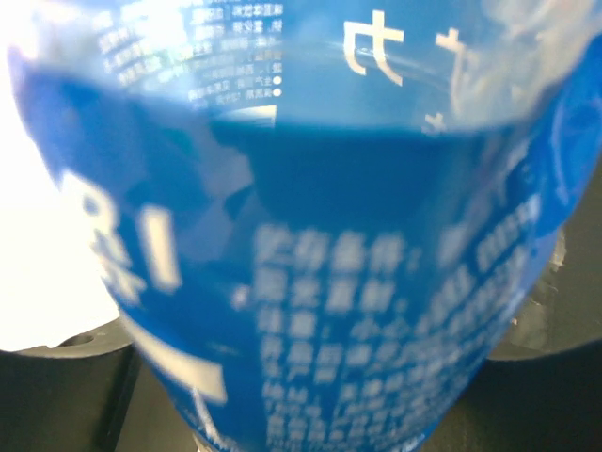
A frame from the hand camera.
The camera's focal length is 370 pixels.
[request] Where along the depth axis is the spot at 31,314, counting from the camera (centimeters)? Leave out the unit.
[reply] 22.9
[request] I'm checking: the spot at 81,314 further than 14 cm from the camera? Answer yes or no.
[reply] Yes
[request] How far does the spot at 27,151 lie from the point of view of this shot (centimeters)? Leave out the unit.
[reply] 23.2
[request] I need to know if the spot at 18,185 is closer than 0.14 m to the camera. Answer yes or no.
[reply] No
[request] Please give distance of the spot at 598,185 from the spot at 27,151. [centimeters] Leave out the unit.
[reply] 38.3
